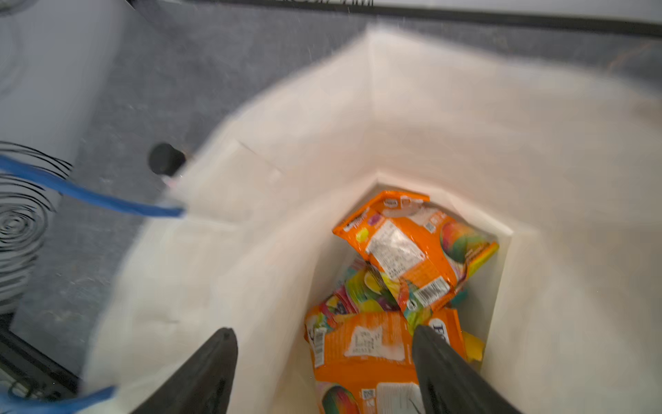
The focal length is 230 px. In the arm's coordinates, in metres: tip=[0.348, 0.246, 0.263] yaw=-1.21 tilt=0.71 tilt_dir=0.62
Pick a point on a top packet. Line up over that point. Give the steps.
Top packet: at (404, 247)
Spot straight below the gripper: (357, 283)
Error right in the picture ≈ 0.058 m
Error up in the picture ≈ 0.042 m
Picture right, in the arm's axes = (cos(yaw), sin(yaw)) = (cos(-1.21), sin(-1.21)) = (0.353, -0.936)
Picture up, in the arm's axes = (-sin(yaw), cos(yaw)) = (0.936, 0.353)
Move = error right · picture right + error up · picture up = 0.058 · (0.353, -0.936) + 0.042 · (0.936, 0.353) = (0.060, -0.039) m
Goal = tip + move = (0.348, 0.246) + (0.060, -0.039) = (0.408, 0.207) m
Distance to move = √(0.060² + (-0.039)²) = 0.072 m
Already lined up (within 0.02 m)? 0.072 ≥ 0.02, so no
